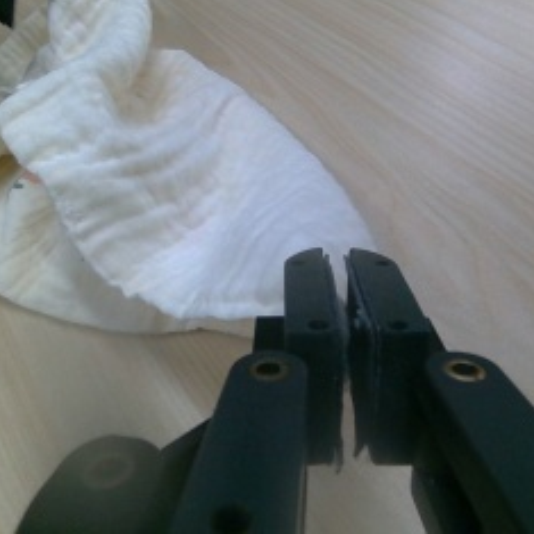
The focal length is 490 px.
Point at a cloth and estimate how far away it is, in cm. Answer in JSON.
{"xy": [130, 198], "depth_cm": 15.9}
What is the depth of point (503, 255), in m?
0.175
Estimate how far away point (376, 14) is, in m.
0.278
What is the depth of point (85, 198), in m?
0.148
